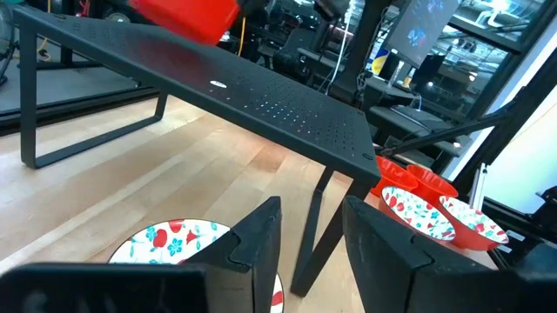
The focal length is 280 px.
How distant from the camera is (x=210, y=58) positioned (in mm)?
340

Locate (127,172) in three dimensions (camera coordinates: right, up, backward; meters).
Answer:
(-0.185, -0.015, -0.339)

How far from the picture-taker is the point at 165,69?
242mm

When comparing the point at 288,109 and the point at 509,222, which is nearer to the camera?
the point at 288,109

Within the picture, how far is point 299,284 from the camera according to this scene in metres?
0.278

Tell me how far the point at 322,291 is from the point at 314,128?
17.6 centimetres

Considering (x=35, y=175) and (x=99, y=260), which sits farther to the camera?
(x=35, y=175)

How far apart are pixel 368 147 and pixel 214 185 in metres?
0.214

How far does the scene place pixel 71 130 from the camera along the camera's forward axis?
0.366 meters

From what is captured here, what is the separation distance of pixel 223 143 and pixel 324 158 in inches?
12.17

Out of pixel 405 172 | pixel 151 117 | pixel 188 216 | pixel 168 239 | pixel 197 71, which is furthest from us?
pixel 405 172

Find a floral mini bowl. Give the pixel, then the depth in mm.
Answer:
[170,243], 229 mm

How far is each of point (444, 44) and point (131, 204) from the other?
279.2 cm

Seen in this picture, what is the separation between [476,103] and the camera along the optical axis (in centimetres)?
239.6

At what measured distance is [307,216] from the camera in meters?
0.406

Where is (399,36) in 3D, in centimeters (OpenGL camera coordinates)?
(41.4, 42.8, -97.3)

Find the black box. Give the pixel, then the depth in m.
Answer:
[287, 113], 0.264 m

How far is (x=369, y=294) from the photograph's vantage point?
0.079 meters

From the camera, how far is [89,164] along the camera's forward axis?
324 mm
